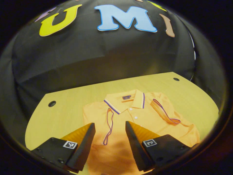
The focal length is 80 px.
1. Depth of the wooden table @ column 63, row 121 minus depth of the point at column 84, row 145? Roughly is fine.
around 17 cm
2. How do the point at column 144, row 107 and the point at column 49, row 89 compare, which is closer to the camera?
the point at column 144, row 107
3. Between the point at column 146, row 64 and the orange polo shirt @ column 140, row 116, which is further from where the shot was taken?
the point at column 146, row 64
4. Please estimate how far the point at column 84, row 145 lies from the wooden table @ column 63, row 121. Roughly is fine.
around 26 cm
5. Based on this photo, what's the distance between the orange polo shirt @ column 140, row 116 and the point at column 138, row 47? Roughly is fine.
around 45 cm
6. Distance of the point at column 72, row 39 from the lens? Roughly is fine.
around 31 cm
